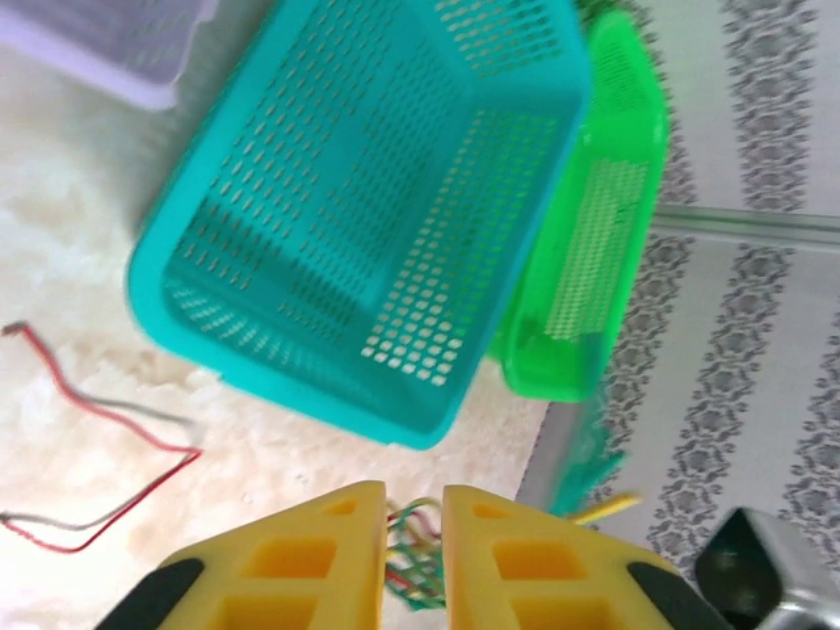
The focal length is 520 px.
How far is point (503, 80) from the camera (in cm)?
45.4
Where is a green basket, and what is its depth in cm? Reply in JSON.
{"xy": [575, 282], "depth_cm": 67.1}
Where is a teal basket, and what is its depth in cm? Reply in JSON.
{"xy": [334, 246], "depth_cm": 39.9}
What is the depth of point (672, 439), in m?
0.75
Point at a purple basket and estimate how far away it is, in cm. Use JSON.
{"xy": [126, 46], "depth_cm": 25.4}
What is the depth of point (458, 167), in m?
0.46
